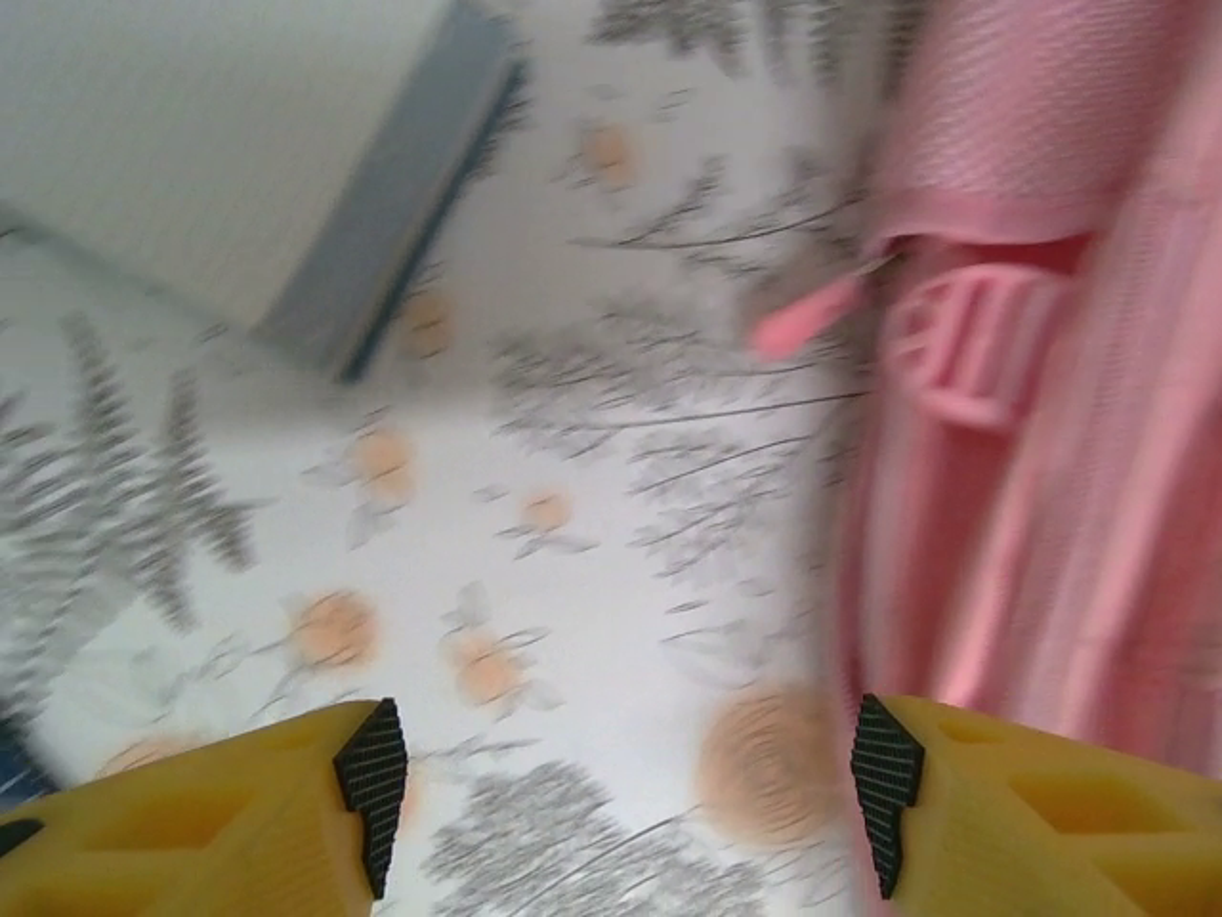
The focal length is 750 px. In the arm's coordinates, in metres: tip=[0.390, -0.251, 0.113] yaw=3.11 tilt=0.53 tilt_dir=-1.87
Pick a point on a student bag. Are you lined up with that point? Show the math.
Student bag: at (1070, 383)
Going straight down, the gripper lands at: (573, 619)
Error right in the picture ≈ 0.088 m
Error up in the picture ≈ 0.050 m
Picture right, in the arm's axes = (cos(yaw), sin(yaw)) = (cos(3.11), sin(3.11)) = (-1.000, 0.032)
Picture up, in the arm's axes = (-sin(yaw), cos(yaw)) = (-0.032, -1.000)
Move = error right × picture right + error up × picture up = 0.088 × (-1.000, 0.032) + 0.050 × (-0.032, -1.000) = (-0.090, -0.047) m
Target = tip + move = (0.390, -0.251) + (-0.090, -0.047) = (0.300, -0.298) m
Length of the move = √((-0.090)² + (-0.047)²) = 0.102 m
Lined up (within 0.02 m)? 0.102 ≥ 0.02, so no
